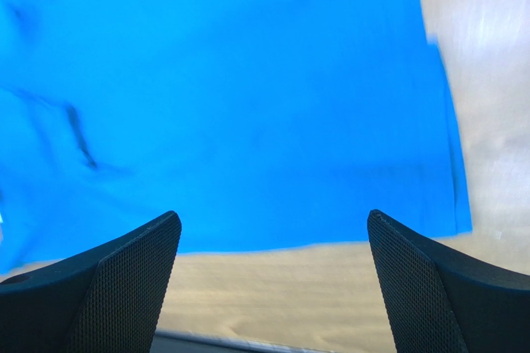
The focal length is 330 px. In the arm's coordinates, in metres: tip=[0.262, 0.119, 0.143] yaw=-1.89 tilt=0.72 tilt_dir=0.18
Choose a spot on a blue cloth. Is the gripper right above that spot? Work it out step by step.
Blue cloth: pixel (262, 101)
Spot straight below the gripper: (342, 163)
Offset right in the image ≈ -0.071 m
Offset up in the image ≈ 0.049 m
Image right, in the arm's axes = (cos(yaw), sin(yaw)) = (cos(-1.89), sin(-1.89)) = (-0.314, -0.949)
Image up, in the arm's axes = (-sin(yaw), cos(yaw)) = (0.949, -0.314)
Move = offset right · image right + offset up · image up = -0.071 · (-0.314, -0.949) + 0.049 · (0.949, -0.314) = (0.069, 0.052) m
Goal = tip + move = (0.262, 0.119) + (0.069, 0.052) = (0.331, 0.171) m
Length of the move = √(0.069² + 0.052²) = 0.086 m
Lined up (within 0.02 m)? 0.086 ≥ 0.02, so no
